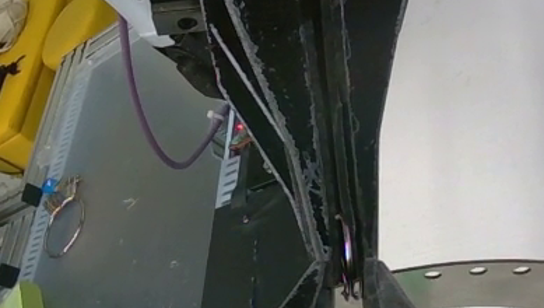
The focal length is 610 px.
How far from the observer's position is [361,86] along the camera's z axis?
0.147 m

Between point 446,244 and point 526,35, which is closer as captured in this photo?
point 446,244

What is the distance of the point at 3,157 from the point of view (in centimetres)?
255.0

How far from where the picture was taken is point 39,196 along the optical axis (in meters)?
0.911

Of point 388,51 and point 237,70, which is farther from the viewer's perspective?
point 237,70

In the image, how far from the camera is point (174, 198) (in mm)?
685

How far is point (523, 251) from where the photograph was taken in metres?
0.378

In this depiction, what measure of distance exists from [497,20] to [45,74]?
7.783 feet

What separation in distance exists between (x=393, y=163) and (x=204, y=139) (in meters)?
0.268

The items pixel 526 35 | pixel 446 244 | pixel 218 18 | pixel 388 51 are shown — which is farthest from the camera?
pixel 526 35

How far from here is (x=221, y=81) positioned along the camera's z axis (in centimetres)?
19.4

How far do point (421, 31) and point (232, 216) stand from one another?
250mm

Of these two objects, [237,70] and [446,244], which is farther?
[446,244]

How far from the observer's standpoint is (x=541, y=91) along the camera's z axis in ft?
1.401

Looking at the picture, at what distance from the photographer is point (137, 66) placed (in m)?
0.908

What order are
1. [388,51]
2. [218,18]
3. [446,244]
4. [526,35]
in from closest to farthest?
[388,51] < [218,18] < [446,244] < [526,35]

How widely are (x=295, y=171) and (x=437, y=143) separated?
343 millimetres

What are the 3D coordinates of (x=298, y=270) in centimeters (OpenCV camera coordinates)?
(2.4, 9.9, 50.5)

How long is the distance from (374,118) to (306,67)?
21 millimetres

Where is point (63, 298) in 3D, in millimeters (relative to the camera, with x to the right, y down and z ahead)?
(-245, 174, 745)

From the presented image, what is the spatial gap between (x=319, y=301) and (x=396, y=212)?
363mm

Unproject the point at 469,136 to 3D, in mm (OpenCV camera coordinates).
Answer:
(152, -14, 452)

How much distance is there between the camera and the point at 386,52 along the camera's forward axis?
0.474 ft
